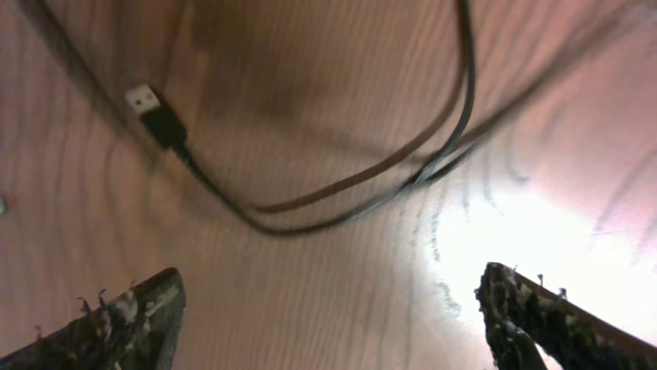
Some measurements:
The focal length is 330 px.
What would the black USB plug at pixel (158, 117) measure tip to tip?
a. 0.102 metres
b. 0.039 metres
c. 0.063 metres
b

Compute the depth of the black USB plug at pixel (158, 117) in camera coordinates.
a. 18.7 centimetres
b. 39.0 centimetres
a

